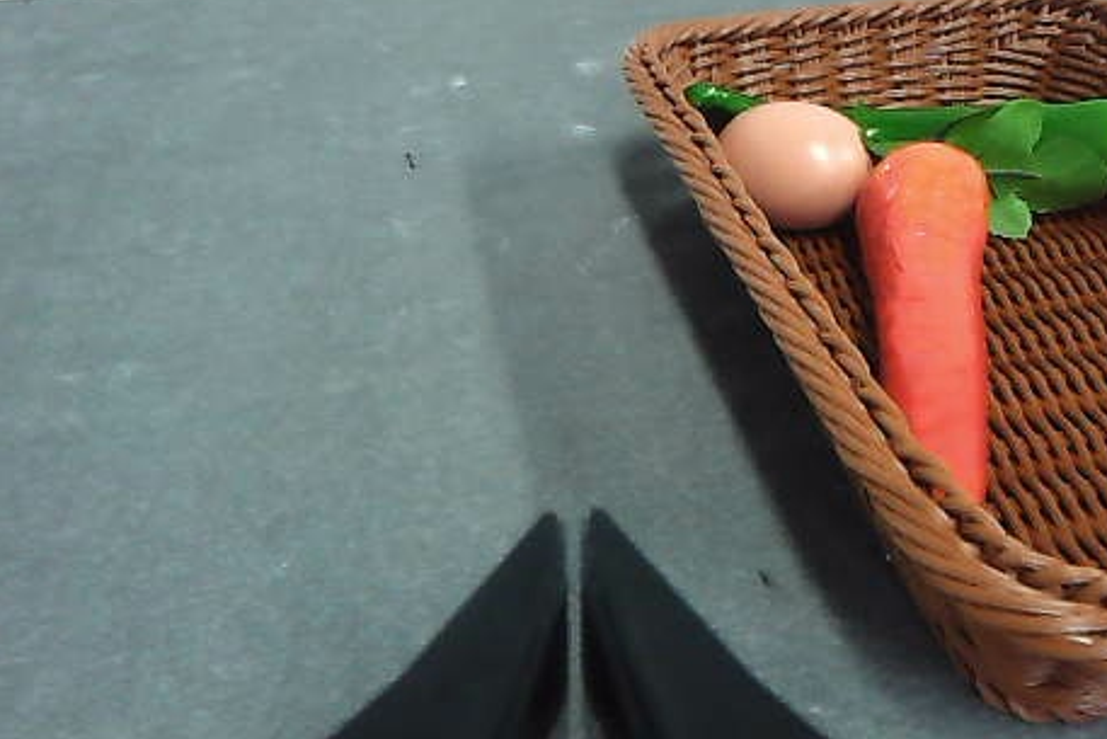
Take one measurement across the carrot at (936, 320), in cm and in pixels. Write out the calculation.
True size: about 2.8 cm
Edges: (877, 320), (981, 321)
Size in the image = sqrt((981 - 877)^2 + (321 - 320)^2) = 104 px
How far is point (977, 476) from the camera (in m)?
0.262
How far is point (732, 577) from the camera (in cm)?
28.2
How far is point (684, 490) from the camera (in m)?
0.310
